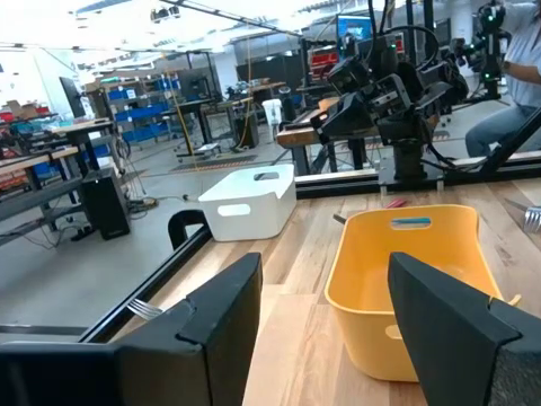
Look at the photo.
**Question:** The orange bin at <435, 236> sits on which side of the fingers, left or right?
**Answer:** right

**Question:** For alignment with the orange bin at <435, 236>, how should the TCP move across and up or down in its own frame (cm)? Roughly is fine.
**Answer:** right by 15 cm and down by 13 cm

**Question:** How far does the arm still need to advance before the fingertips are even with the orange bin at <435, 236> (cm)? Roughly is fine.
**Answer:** 30 cm

